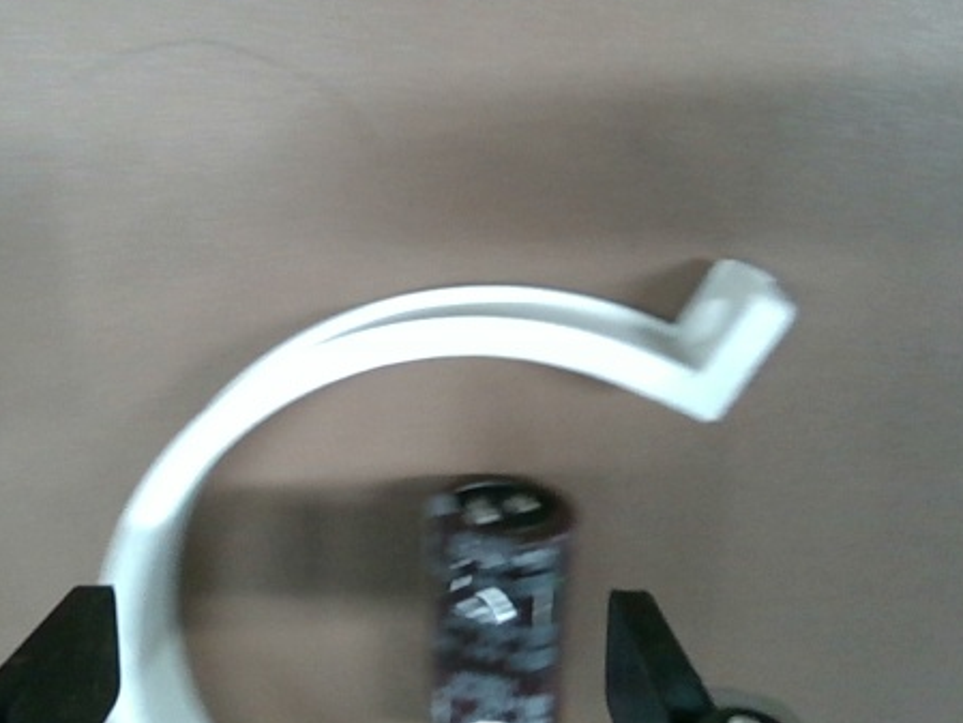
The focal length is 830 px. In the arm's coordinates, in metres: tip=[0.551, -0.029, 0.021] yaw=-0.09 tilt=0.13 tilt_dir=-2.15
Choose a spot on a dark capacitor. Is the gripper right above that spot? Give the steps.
Dark capacitor: at (498, 636)
Spot straight below the gripper: (376, 566)
Gap right in the picture ~ 0.027 m
Gap up in the picture ~ 0.000 m
Picture right, in the arm's axes = (cos(yaw), sin(yaw)) = (cos(-0.09), sin(-0.09)) = (0.996, -0.090)
Picture up, in the arm's axes = (-sin(yaw), cos(yaw)) = (0.090, 0.996)
Move = gap right * picture right + gap up * picture up = 0.027 * (0.996, -0.090) + 0.000 * (0.090, 0.996) = (0.027, -0.002) m
Goal = tip + move = (0.551, -0.029) + (0.027, -0.002) = (0.578, -0.031) m
Length of the move = sqrt(0.027**2 + (-0.002)**2) = 0.027 m
Lined up (within 0.02 m)? 0.027 >= 0.02, so no
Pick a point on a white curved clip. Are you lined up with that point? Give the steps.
White curved clip: at (430, 333)
Spot straight below the gripper: (376, 566)
Gap right in the picture ~ 0.016 m
Gap up in the picture ~ 0.062 m
Picture right, in the arm's axes = (cos(yaw), sin(yaw)) = (cos(-0.09), sin(-0.09)) = (0.996, -0.090)
Picture up, in the arm's axes = (-sin(yaw), cos(yaw)) = (0.090, 0.996)
Move = gap right * picture right + gap up * picture up = 0.016 * (0.996, -0.090) + 0.062 * (0.090, 0.996) = (0.022, 0.060) m
Goal = tip + move = (0.551, -0.029) + (0.022, 0.060) = (0.573, 0.031) m
Length of the move = sqrt(0.022**2 + 0.060**2) = 0.064 m
Lined up (within 0.02 m)? 0.064 >= 0.02, so no
